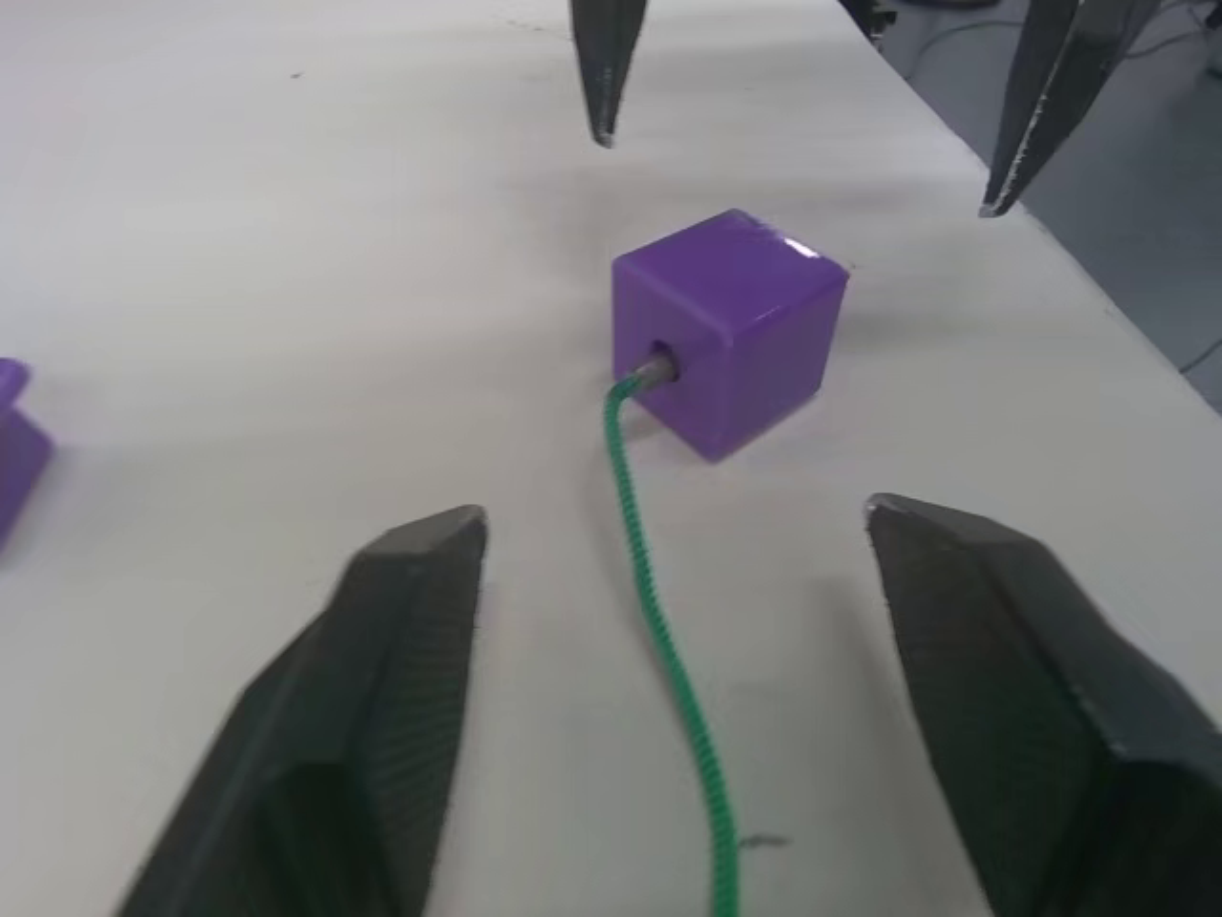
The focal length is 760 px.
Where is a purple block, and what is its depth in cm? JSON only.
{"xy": [732, 295], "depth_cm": 12.6}
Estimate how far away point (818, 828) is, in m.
0.089
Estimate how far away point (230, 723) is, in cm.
6.2
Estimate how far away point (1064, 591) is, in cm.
6.7
